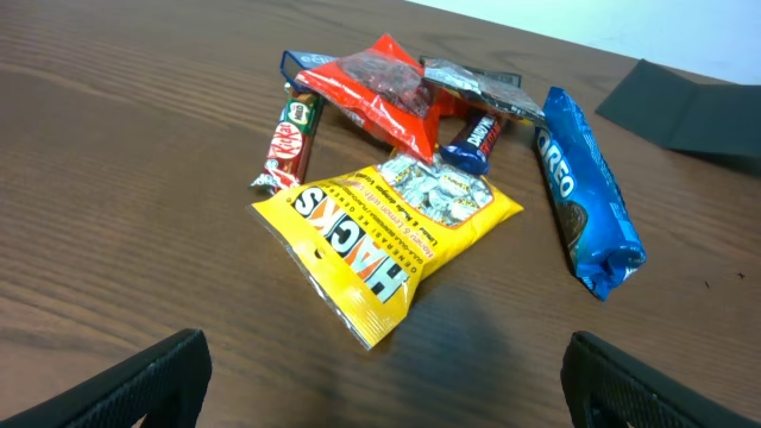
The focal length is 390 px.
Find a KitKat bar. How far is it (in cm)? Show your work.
Pixel: (283, 172)
Endpoints: (273, 136), (308, 151)
Apparent size = sqrt((308 - 273)**2 + (151 - 136)**2) = 38 px
True size ~ 2.8 cm
Depth = focal length * true size / apparent size = 390 * 2.8 / 38 = 28.7 cm
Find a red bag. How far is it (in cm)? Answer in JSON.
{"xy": [369, 82], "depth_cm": 28.8}
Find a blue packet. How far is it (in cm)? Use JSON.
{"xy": [297, 60], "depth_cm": 31.7}
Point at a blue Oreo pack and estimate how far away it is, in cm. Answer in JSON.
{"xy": [607, 251], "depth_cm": 24.6}
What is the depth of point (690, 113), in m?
0.452
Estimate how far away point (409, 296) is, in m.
0.221
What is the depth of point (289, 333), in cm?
21.7
